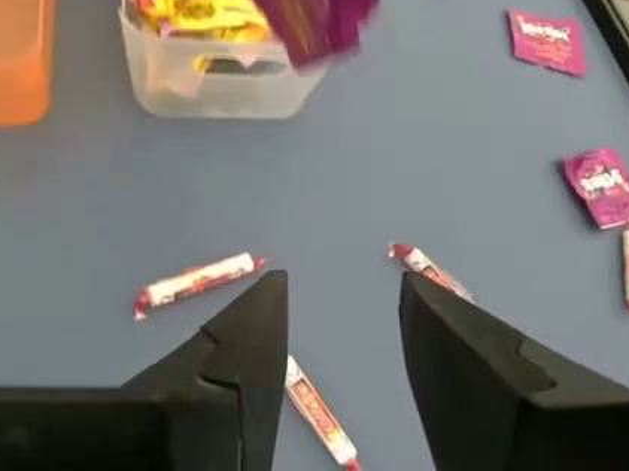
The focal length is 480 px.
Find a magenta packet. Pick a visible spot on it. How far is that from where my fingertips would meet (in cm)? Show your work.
Where the fingertips would meet: at (349, 287), depth ≈ 10.9 cm
Magenta packet: at (595, 172), depth ≈ 42.4 cm
Ahead = object depth − fingertip depth = 42.4 − 10.9 = 31.5 cm
Right of the fingertips ≈ 24.8 cm
Down from the fingertips ≈ -4.7 cm
Straight-line distance = √(ahead² + right² + down²) = √(31.5² + 24.8² + (-4.7)²) = 40.4 cm
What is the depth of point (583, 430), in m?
0.048
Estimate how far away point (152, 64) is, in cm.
29.0
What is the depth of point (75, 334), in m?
0.260
